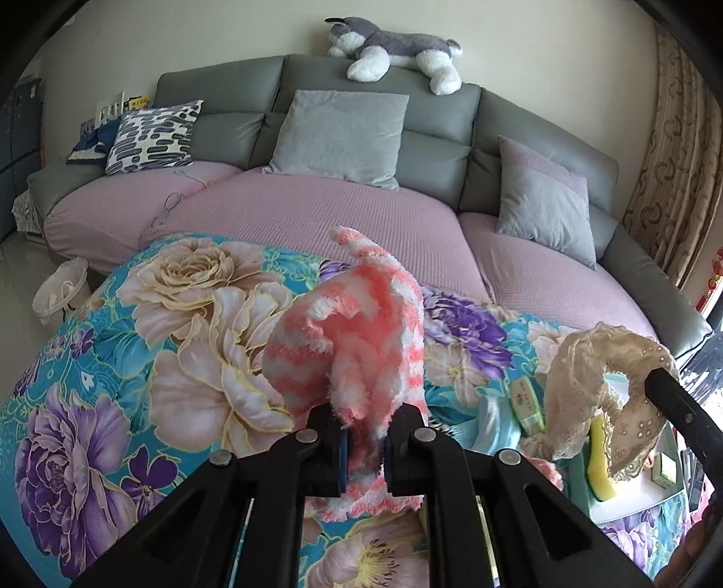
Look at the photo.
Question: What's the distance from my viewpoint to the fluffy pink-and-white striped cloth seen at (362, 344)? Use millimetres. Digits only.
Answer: 99

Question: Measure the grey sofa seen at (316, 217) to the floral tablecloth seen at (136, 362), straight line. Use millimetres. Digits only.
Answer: 423

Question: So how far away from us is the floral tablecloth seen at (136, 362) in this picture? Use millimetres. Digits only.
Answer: 219

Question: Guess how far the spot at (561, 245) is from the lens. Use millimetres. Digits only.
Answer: 678

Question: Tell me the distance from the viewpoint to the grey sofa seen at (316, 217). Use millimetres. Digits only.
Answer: 532

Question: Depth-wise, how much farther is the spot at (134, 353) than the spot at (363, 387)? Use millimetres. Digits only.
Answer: 133

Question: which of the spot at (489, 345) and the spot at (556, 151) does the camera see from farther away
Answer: spot at (556, 151)

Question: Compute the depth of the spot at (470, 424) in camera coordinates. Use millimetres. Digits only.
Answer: 241

